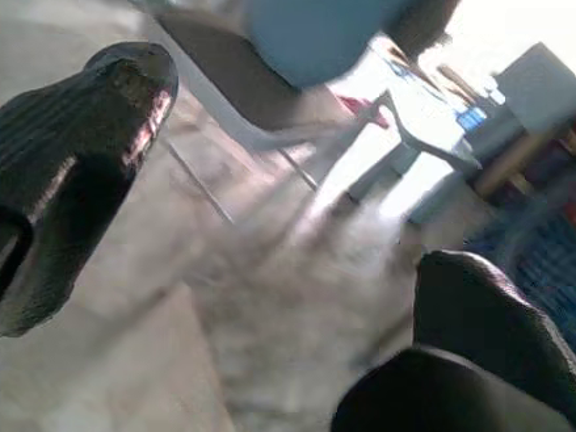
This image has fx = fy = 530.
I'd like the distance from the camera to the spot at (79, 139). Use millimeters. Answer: 61 millimeters
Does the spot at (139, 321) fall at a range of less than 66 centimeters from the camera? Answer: no
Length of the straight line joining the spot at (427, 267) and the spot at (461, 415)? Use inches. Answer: 1.6 inches
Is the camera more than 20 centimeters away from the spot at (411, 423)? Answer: no
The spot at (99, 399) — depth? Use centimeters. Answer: 88.9 centimeters
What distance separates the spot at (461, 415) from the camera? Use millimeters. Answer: 65 millimeters
